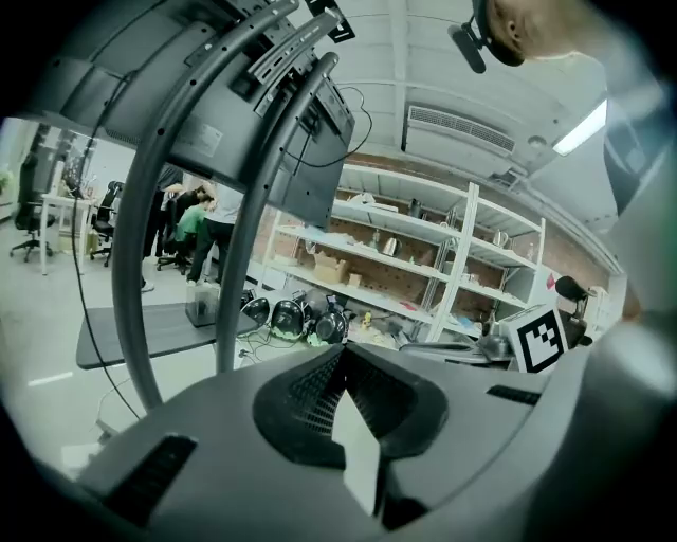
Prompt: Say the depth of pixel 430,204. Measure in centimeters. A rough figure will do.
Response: about 183 cm

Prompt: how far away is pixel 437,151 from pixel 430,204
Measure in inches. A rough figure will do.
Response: about 29 in

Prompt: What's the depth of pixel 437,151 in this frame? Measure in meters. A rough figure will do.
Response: about 1.63 m

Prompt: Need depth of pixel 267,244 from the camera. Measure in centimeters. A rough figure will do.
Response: about 259 cm

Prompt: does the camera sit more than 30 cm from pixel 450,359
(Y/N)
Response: N

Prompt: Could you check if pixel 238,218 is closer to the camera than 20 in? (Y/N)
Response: Y

